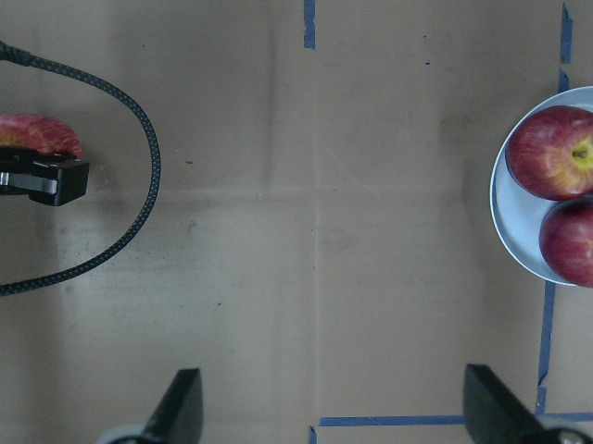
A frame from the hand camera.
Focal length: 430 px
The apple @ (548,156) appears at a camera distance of 337 mm.
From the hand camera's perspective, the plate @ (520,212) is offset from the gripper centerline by 45 mm up.
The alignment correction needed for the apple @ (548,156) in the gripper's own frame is 185 mm right and 93 mm up.
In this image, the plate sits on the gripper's right.
